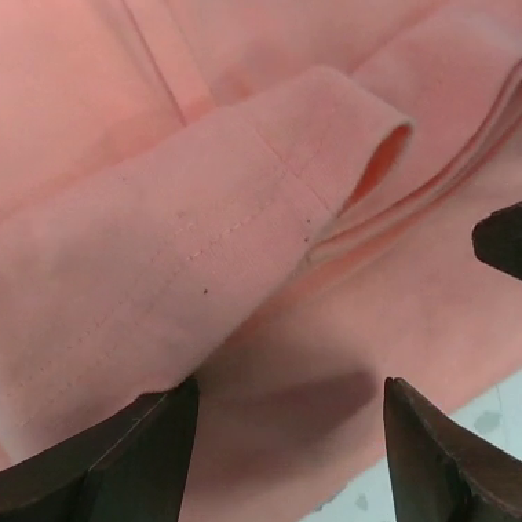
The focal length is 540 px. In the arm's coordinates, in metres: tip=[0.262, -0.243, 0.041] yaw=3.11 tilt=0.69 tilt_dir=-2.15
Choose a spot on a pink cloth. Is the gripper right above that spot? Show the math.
Pink cloth: pixel (152, 174)
Spot straight below the gripper: (287, 385)
Offset right in the image ~ -0.033 m
Offset up in the image ~ 0.057 m
Image right, in the arm's axes = (cos(yaw), sin(yaw)) = (cos(3.11), sin(3.11)) = (-1.000, 0.032)
Image up, in the arm's axes = (-sin(yaw), cos(yaw)) = (-0.032, -1.000)
Move = offset right * image right + offset up * image up = -0.033 * (-1.000, 0.032) + 0.057 * (-0.032, -1.000) = (0.031, -0.058) m
New position = tip + move = (0.262, -0.243) + (0.031, -0.058) = (0.293, -0.301) m
Distance to move = sqrt(0.031**2 + (-0.058)**2) = 0.066 m
Lined up (within 0.02 m)? 0.066 >= 0.02, so no
